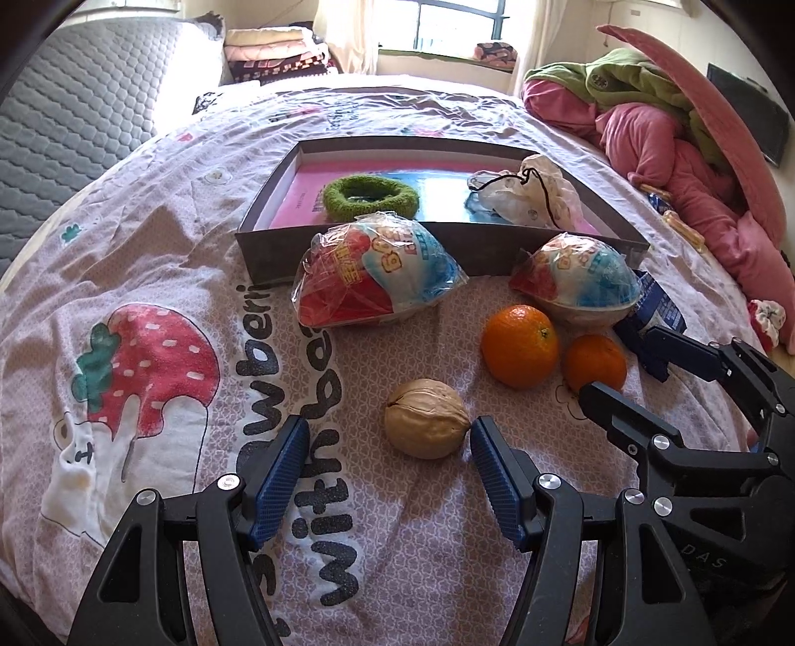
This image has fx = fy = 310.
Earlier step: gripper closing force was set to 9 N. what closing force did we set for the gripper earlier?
The gripper closing force was set to 9 N.

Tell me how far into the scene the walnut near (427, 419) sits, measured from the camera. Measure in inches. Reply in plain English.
The distance from the camera to the walnut near (427, 419) is 4.3 in.

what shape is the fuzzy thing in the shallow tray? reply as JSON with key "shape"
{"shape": "ring"}

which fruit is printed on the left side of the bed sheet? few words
a strawberry

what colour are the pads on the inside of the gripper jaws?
The gripper pads are blue.

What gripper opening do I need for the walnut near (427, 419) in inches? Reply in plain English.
Edge to edge, the walnut near (427, 419) spans 1.3 in.

